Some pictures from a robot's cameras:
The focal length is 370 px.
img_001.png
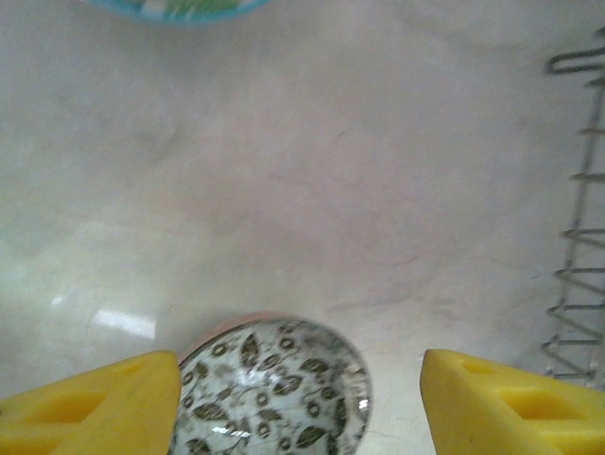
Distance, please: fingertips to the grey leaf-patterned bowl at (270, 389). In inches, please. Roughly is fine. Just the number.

6

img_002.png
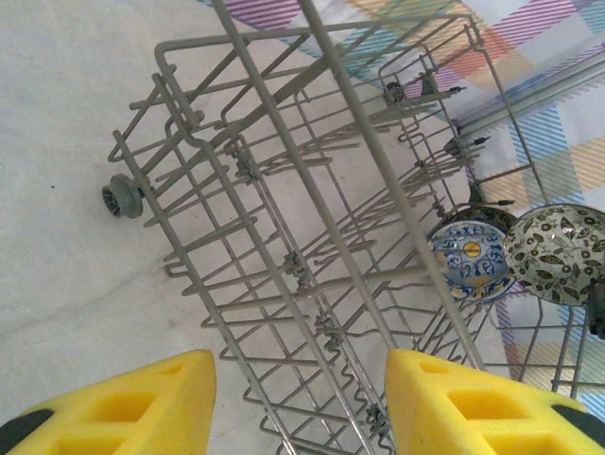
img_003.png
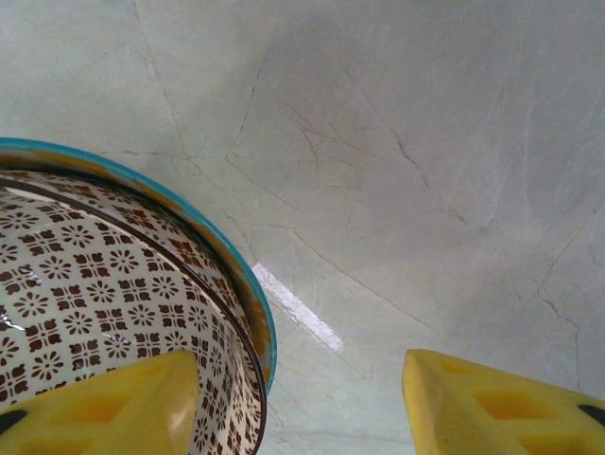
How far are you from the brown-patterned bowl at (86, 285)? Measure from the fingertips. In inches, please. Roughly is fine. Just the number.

3

